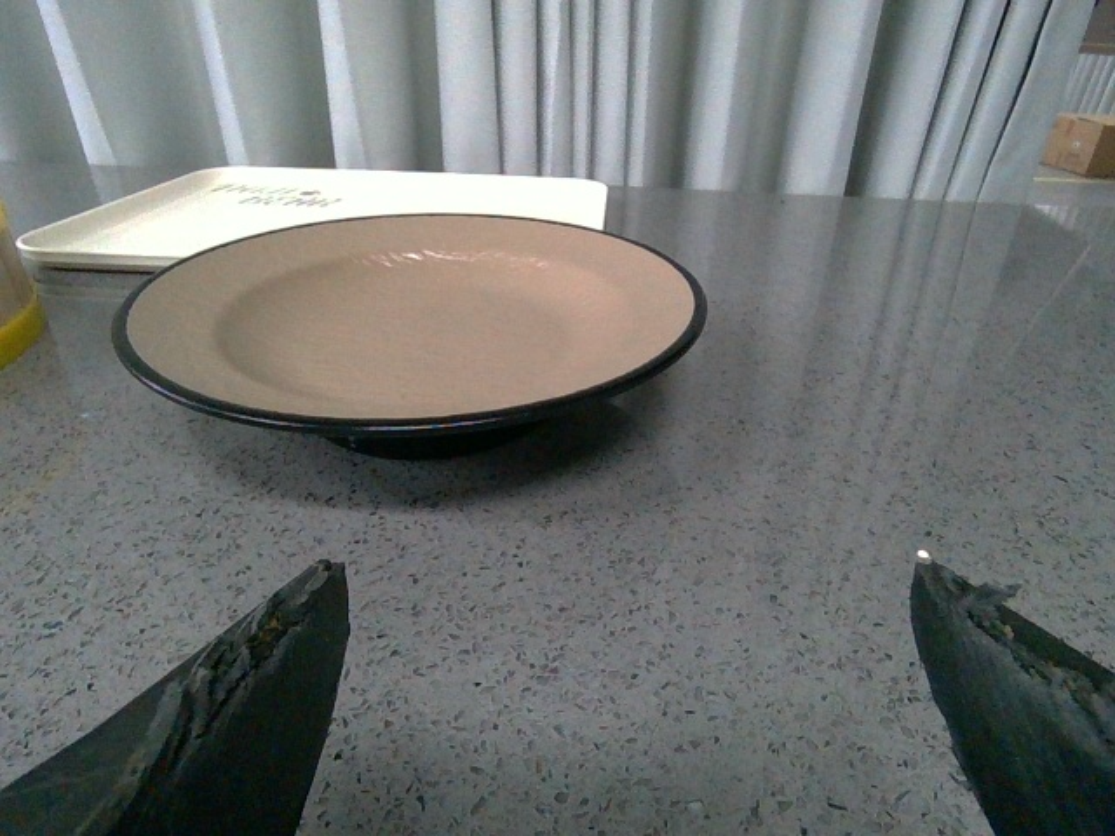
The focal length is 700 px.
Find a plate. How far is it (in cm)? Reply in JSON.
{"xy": [366, 331], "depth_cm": 31.1}
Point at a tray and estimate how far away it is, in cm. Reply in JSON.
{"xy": [145, 230], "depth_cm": 52.5}
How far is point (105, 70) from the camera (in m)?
0.693
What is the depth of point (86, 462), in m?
0.256
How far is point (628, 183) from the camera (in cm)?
70.1
